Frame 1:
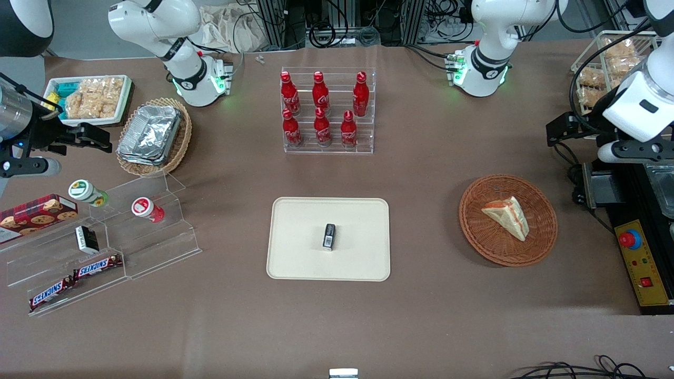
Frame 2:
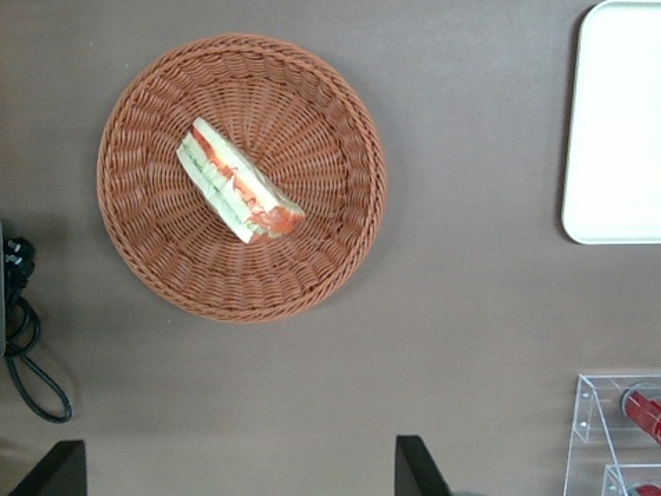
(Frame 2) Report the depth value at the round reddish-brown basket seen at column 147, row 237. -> 57.5 cm
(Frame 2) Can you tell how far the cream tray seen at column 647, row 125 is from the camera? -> 60.6 cm
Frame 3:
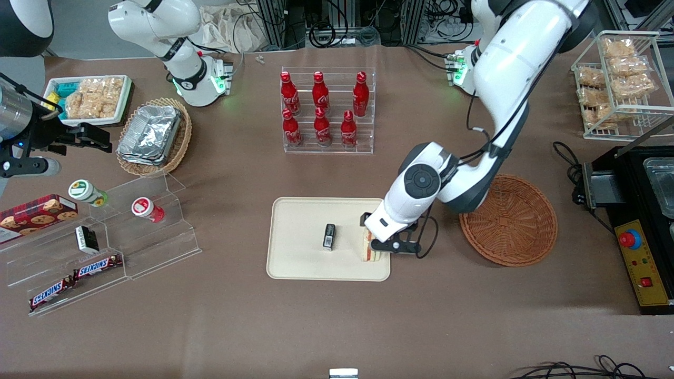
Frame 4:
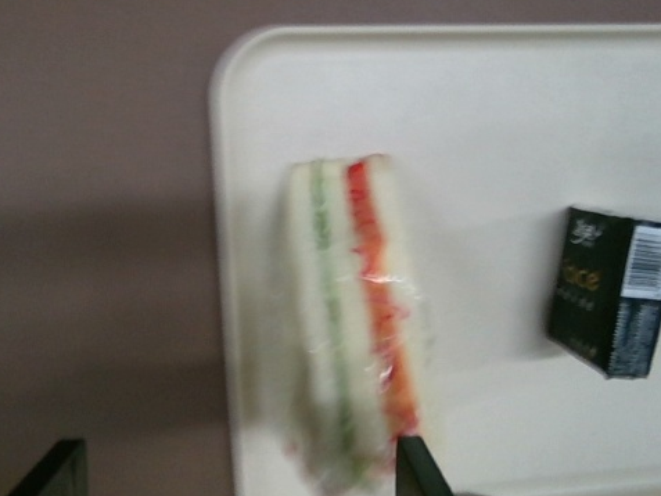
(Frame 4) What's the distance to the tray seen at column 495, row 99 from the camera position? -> 27.7 cm
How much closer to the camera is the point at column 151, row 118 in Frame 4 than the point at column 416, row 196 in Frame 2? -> 35.5 cm
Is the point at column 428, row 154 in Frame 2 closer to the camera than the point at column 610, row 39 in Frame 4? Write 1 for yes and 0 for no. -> 0
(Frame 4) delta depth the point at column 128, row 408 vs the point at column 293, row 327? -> 4.7 cm
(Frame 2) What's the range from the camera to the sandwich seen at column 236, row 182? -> 51.3 cm
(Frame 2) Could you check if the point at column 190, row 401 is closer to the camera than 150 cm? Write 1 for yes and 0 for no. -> 1
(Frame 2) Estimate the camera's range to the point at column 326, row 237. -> 59.0 cm
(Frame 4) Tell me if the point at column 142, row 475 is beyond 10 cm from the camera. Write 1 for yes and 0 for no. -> 1
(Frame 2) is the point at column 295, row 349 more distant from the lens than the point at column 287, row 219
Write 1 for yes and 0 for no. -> 1
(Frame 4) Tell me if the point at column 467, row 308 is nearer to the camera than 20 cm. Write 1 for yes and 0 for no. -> 0
